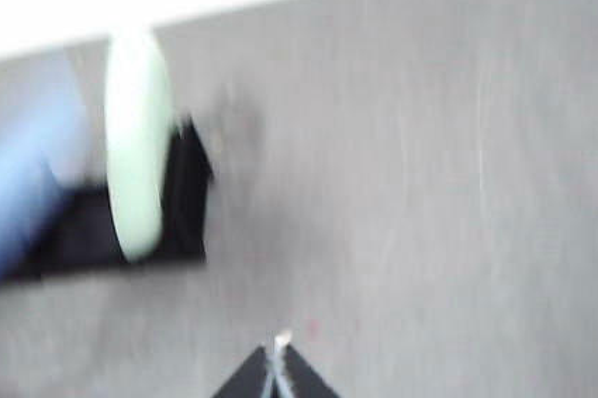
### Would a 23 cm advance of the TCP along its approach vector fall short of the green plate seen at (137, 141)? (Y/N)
Y.

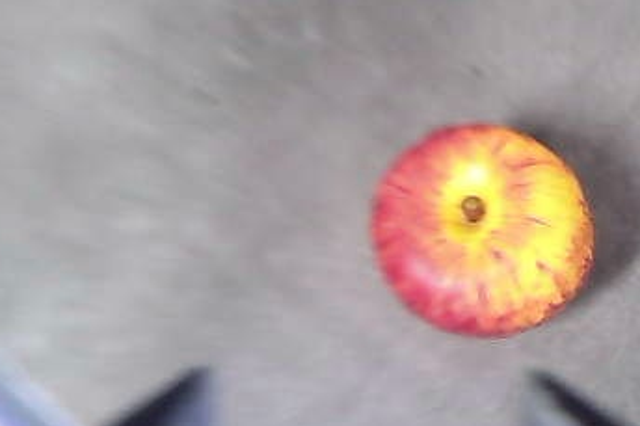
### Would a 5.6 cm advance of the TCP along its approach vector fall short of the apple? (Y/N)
Y.

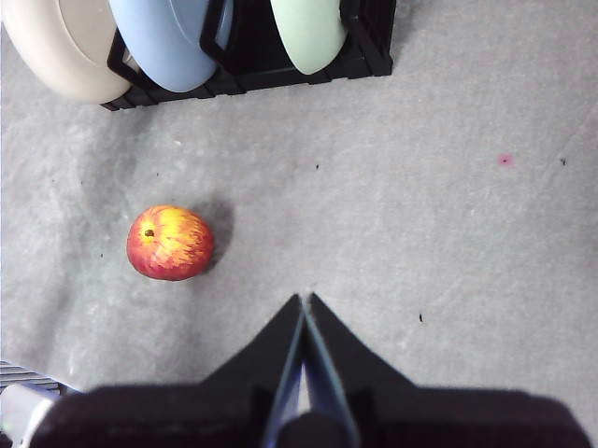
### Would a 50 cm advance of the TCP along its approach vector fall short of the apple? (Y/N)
N.

